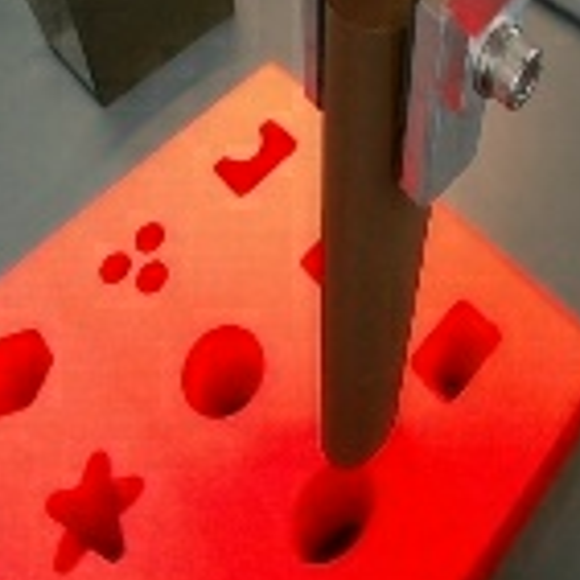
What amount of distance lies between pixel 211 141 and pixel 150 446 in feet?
0.453

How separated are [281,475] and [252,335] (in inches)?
2.13

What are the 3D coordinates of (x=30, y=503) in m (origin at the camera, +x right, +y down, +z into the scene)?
(-0.102, 0.063, 0.267)

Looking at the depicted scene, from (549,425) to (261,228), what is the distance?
0.151 m

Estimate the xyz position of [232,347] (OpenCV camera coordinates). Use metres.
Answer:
(-0.026, 0.020, 0.303)

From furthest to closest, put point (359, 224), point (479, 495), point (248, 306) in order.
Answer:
1. point (248, 306)
2. point (479, 495)
3. point (359, 224)

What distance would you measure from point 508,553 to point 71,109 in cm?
36.1

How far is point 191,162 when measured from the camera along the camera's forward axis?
35.0cm

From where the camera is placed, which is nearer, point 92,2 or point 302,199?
point 302,199

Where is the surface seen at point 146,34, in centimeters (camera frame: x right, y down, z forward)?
(-10.1, -13.6, 45.9)

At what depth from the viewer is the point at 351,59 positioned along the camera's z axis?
0.402 ft

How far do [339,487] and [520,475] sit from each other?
0.072 metres

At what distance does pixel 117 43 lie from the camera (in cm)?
44.6

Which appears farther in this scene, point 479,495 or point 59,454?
point 59,454

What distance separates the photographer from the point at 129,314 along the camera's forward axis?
1.004ft

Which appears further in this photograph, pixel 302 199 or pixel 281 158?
pixel 281 158

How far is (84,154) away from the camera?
1.448 ft

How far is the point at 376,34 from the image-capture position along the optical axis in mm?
118

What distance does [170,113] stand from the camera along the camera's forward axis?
45.1cm

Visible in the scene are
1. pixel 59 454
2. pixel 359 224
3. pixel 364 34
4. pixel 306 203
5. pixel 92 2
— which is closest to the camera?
pixel 364 34

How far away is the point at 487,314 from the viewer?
28.2cm

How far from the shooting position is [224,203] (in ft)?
1.091

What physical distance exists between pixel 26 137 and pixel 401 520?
1.114ft
